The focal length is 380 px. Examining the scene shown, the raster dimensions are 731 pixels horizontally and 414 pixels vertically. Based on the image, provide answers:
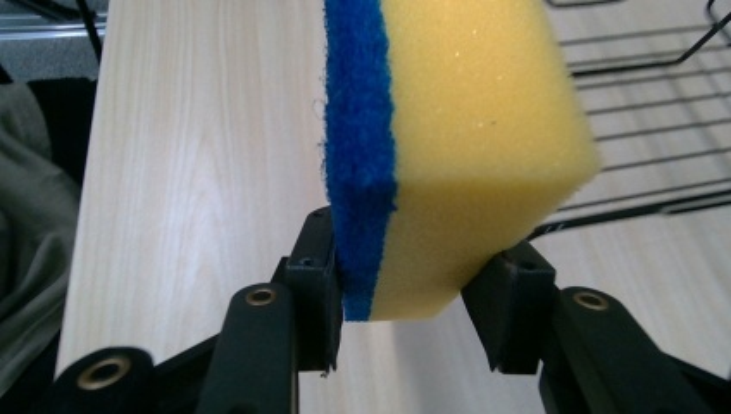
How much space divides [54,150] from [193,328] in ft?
0.812

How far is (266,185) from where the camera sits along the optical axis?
0.735 ft

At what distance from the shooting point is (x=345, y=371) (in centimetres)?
18.6

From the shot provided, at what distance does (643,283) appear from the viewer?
21.1 centimetres

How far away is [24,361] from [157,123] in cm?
19.8

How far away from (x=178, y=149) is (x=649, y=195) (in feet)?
0.968

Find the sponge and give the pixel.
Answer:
[447, 145]

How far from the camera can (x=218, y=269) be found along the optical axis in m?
0.203

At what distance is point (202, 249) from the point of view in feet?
0.679

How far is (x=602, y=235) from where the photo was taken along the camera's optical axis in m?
0.221

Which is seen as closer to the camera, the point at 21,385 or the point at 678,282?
the point at 678,282

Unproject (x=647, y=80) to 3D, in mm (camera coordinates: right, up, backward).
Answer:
(206, 92, -271)

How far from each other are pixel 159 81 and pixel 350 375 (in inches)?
8.75

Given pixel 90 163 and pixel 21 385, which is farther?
pixel 21 385

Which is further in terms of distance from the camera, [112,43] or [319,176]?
[112,43]

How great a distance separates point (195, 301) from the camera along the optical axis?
19.6cm

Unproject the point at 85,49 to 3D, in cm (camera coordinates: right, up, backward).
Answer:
(-77.8, 43.8, -103.5)

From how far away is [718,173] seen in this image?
0.242 m
